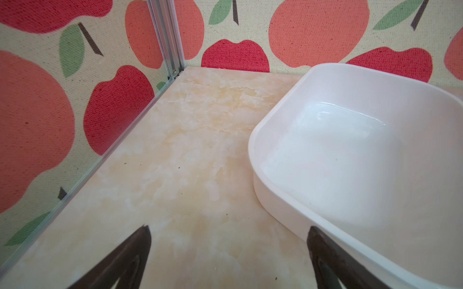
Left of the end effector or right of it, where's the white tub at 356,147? Right, no doubt.
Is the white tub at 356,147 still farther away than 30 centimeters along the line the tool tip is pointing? no
